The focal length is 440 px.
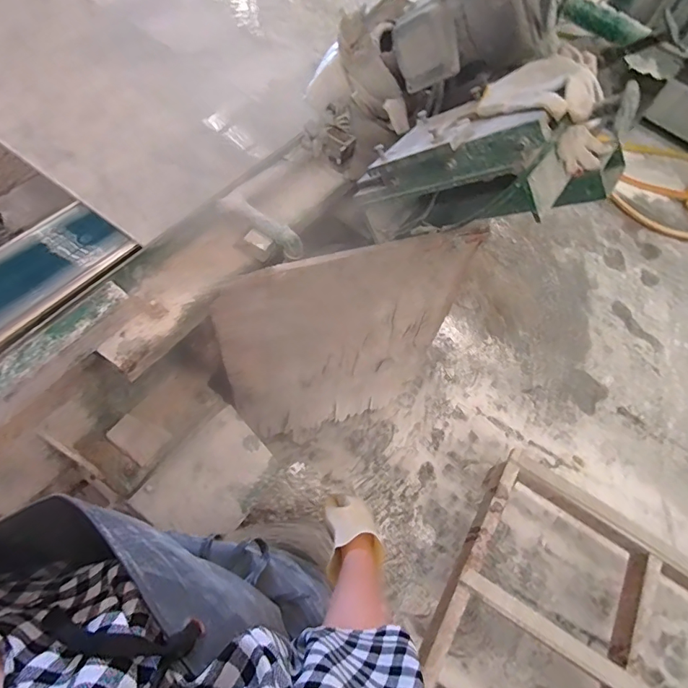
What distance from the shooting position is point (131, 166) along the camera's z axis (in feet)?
2.52

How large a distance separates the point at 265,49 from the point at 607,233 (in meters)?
1.78

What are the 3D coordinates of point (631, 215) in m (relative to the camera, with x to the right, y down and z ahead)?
(1.445, -0.646, 2.144)

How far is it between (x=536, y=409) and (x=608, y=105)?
1.24 meters

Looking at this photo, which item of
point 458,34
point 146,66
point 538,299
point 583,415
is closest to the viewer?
point 458,34

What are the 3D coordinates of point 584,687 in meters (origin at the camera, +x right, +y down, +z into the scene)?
(0.635, 0.906, 1.148)

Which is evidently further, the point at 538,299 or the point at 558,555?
the point at 538,299

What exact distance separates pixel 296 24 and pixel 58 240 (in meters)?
0.83

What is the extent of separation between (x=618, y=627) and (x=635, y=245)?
1.65m

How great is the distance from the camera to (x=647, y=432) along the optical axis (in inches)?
60.36

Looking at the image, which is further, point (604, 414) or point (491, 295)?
point (491, 295)

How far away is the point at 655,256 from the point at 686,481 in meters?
1.06

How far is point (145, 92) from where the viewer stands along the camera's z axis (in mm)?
885

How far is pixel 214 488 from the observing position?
3.044 ft

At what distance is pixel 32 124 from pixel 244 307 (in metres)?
0.51

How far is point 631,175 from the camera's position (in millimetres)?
2254

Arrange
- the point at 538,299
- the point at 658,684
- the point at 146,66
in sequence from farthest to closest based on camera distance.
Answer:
the point at 538,299 > the point at 658,684 > the point at 146,66

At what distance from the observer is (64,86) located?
0.85 m

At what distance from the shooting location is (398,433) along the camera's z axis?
1.43 metres

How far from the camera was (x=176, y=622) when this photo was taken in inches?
8.82

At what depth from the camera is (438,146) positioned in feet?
1.85

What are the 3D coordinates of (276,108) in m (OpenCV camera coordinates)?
(-0.140, -0.492, 0.916)

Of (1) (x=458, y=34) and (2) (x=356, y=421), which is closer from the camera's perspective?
(1) (x=458, y=34)
